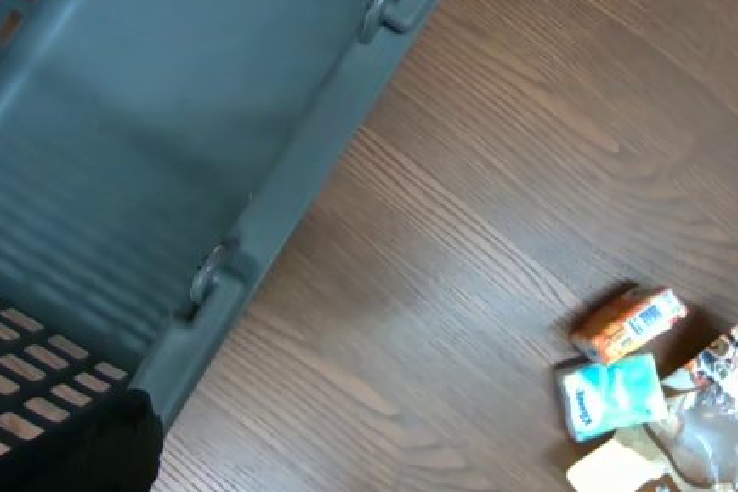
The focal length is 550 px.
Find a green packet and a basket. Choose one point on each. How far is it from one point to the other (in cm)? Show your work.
Green packet: pixel (611, 394), depth ≈ 42.5 cm
Basket: pixel (143, 63), depth ≈ 40.7 cm
Offset in the image plane ≈ 43.2 cm
Depth offset = 42.5 - 40.7 = 1.8 cm
Distance = sqrt(offset in the image plane^2 + depth offset^2) = sqrt(43.2^2 + 1.8^2) = 43.2 cm
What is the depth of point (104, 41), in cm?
40.5
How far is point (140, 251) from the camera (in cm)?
40.2
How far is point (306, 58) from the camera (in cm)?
42.0
